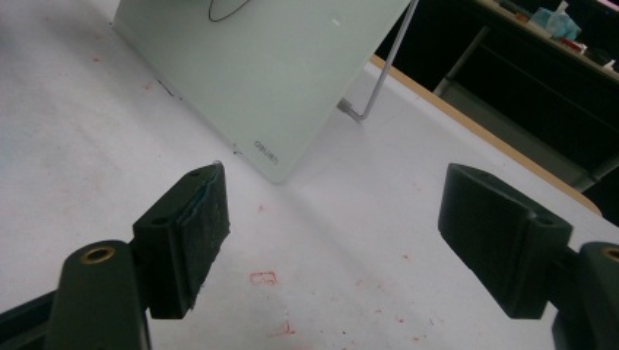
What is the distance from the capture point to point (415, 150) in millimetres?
320

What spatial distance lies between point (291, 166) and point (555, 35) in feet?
4.146

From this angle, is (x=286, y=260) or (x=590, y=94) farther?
(x=590, y=94)

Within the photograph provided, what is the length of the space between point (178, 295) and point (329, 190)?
171 millimetres

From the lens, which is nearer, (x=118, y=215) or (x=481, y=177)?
(x=481, y=177)

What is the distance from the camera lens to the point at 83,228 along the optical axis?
5.93 inches

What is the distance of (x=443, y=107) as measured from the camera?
46.9cm

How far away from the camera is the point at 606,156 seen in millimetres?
1354

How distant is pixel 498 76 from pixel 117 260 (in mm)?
1709

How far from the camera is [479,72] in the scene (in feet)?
4.825

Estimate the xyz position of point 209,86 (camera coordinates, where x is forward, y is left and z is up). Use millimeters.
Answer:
(232, 73, 64)

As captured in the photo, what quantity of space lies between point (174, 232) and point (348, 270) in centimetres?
14.3

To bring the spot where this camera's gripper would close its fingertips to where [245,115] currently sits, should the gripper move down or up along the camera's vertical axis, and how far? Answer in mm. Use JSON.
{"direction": "up", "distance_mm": 47}

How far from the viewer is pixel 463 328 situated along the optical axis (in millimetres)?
193

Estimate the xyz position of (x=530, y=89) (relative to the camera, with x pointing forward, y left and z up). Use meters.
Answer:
(1.390, -0.979, 0.375)

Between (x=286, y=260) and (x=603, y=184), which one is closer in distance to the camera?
(x=286, y=260)

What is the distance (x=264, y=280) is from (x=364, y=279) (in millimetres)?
62

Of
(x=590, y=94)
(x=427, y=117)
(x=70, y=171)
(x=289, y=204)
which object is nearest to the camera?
(x=70, y=171)

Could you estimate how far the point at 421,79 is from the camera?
1.646 meters

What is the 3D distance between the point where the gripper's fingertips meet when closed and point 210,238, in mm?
46

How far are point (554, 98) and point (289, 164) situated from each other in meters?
1.605

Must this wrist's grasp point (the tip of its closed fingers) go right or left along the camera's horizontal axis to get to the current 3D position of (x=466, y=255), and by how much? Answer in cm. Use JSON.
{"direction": "right", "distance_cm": 3.6}

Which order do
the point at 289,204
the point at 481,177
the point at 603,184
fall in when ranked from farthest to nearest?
the point at 603,184 > the point at 289,204 > the point at 481,177

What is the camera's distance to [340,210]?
223 mm

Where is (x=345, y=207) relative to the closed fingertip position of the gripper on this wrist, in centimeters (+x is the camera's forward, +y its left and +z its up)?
(11.5, -1.7, -1.7)

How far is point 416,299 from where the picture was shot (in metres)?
0.195

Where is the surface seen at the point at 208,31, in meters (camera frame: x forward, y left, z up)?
(0.229, 0.073, 0.104)
